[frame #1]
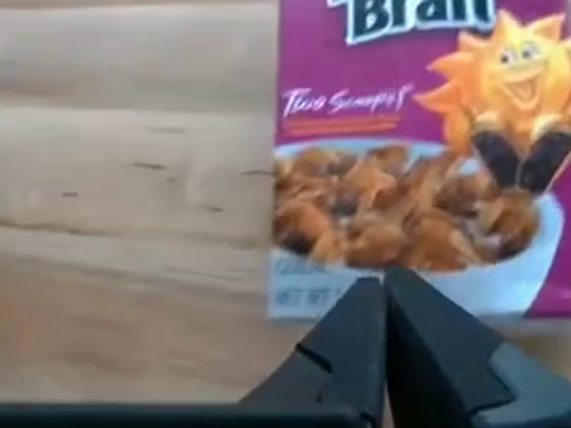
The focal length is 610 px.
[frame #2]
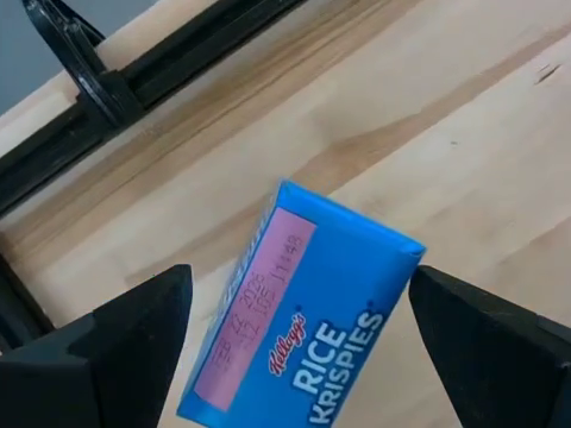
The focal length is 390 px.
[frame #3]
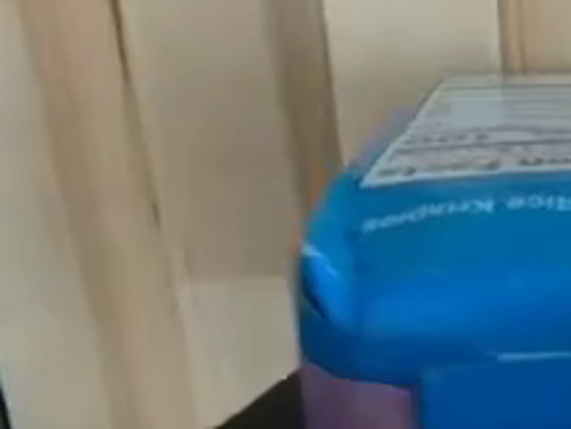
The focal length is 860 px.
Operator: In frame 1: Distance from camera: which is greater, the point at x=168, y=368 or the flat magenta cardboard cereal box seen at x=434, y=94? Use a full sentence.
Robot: Seen from the camera, of the point at x=168, y=368 and the flat magenta cardboard cereal box seen at x=434, y=94 the further one is the point at x=168, y=368.
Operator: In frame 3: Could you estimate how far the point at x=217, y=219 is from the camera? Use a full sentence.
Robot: The scene depth at the point at x=217, y=219 is 202 millimeters.
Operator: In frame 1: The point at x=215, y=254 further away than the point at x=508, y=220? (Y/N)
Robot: Y
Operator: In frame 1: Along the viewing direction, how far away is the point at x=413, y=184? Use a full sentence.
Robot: The point at x=413, y=184 has a depth from the camera of 133 millimeters.
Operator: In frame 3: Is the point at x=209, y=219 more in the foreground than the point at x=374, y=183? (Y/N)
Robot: N
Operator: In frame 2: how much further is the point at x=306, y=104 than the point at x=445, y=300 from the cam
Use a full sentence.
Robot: Depth-wise, the point at x=306, y=104 exceeds the point at x=445, y=300 by 124 millimeters.
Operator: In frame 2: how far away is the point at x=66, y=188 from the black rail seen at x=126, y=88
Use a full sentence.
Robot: The estimated distance from the point at x=66, y=188 to the black rail seen at x=126, y=88 is 72 millimeters.
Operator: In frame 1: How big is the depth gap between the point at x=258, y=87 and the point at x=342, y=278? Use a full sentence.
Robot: From the viewpoint, the point at x=258, y=87 is farther than the point at x=342, y=278 by approximately 75 millimeters.
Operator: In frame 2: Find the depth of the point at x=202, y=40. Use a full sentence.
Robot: The image puts the point at x=202, y=40 at a depth of 198 millimeters.
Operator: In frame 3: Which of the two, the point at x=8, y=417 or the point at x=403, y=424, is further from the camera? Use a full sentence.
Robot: Of the point at x=8, y=417 and the point at x=403, y=424, the more distant from the viewpoint is the point at x=8, y=417.
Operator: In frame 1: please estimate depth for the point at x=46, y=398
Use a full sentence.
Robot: The camera is separated from the point at x=46, y=398 by 198 millimeters.
